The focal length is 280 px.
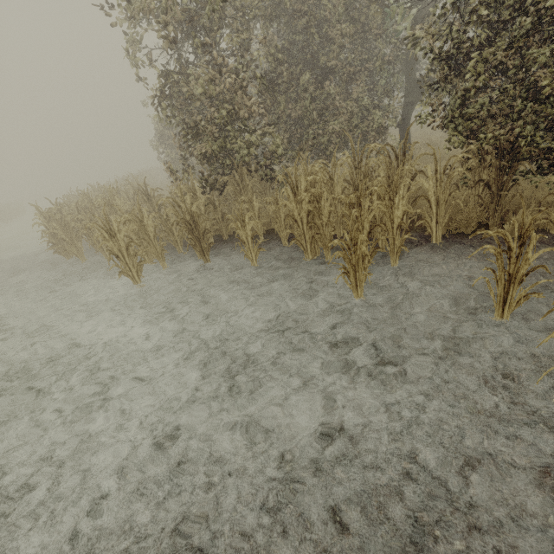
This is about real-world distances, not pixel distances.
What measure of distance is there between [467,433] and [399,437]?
54 centimetres

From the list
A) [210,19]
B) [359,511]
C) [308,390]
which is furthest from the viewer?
[210,19]

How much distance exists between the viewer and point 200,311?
196 inches

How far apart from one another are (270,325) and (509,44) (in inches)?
202

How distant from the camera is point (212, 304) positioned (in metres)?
5.11

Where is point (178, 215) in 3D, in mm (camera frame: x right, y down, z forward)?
(-2339, -1473, 6594)

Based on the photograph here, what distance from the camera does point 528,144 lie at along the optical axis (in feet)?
14.1

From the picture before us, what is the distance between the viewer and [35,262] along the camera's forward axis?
1089 cm

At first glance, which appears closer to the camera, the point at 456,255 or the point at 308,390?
the point at 308,390

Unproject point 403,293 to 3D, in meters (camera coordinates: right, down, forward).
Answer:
(1.88, 0.25, 4.11)

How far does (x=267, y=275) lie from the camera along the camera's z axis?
5598 mm

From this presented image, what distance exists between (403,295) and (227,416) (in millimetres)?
2908

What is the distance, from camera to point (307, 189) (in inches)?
205

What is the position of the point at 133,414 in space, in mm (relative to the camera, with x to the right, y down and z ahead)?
(-1708, 1636, 3303)

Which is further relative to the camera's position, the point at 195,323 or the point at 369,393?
the point at 195,323

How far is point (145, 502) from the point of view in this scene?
95.4 inches

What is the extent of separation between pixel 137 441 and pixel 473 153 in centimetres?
660

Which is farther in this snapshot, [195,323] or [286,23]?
[286,23]

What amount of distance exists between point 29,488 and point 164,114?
786 centimetres

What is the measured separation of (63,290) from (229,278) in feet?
16.5

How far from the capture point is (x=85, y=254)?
10.3 m

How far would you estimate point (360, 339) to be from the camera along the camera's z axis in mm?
3520

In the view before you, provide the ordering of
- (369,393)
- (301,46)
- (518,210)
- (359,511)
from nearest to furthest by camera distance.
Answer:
(359,511), (369,393), (518,210), (301,46)
